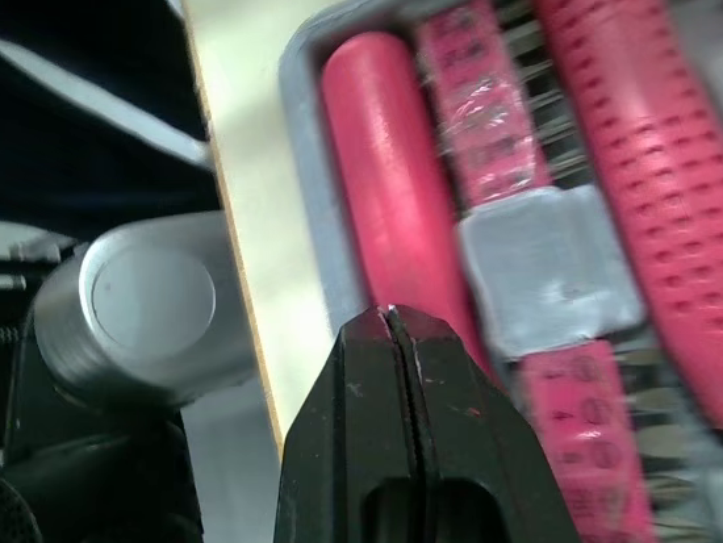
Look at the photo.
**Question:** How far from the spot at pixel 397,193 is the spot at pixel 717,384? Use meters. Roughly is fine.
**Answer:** Roughly 0.07 m.

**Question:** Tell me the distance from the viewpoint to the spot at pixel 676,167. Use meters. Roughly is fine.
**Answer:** Roughly 0.10 m.

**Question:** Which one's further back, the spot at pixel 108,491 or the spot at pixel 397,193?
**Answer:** The farther one is the spot at pixel 108,491.

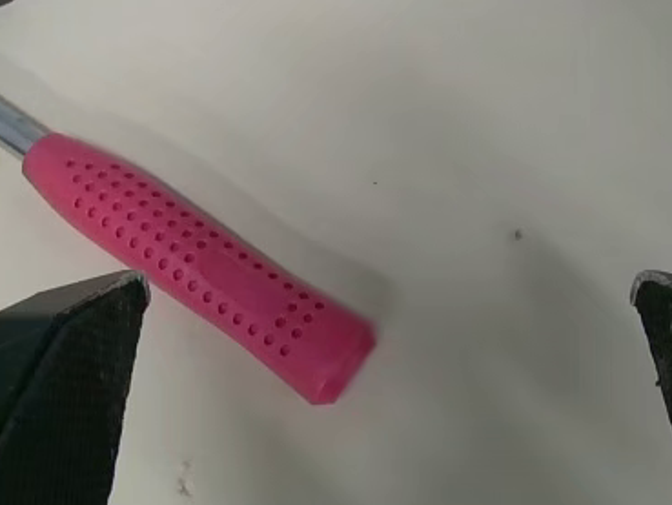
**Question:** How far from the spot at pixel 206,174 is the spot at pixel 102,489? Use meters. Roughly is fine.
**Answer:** Roughly 0.11 m.

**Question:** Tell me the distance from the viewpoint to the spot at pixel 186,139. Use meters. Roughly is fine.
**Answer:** Roughly 0.19 m.

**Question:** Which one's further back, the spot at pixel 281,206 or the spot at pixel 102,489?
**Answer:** The farther one is the spot at pixel 281,206.

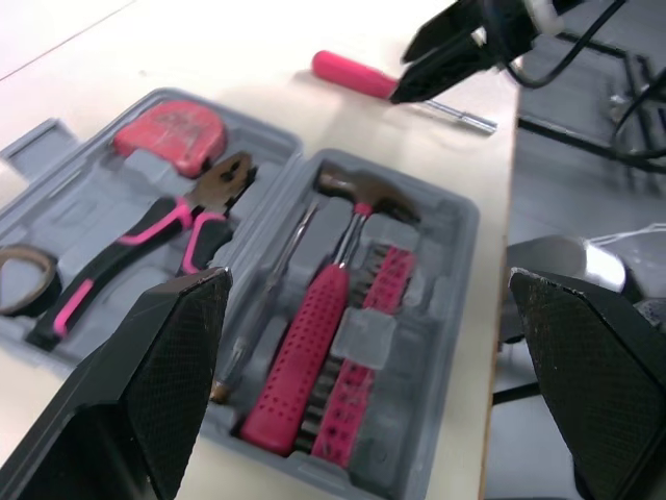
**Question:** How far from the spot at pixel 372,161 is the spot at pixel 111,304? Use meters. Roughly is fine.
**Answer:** Roughly 0.18 m.

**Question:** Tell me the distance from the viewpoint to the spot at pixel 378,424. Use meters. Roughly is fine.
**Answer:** Roughly 0.19 m.

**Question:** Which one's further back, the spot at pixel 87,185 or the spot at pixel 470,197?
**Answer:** The farther one is the spot at pixel 470,197.

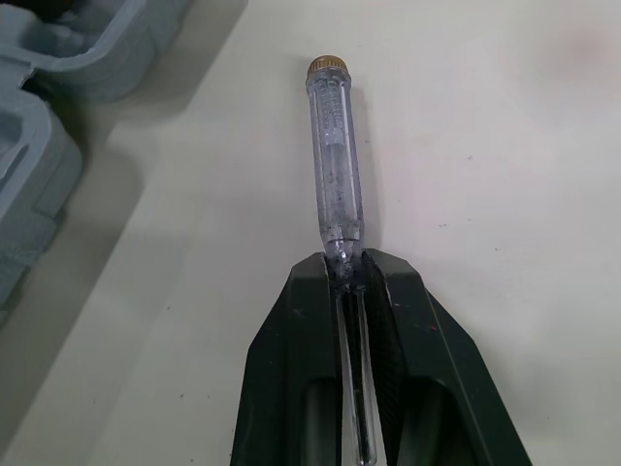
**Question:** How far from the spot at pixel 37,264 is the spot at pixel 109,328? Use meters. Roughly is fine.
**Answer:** Roughly 0.03 m.

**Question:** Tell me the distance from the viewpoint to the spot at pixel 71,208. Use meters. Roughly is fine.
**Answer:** Roughly 0.11 m.

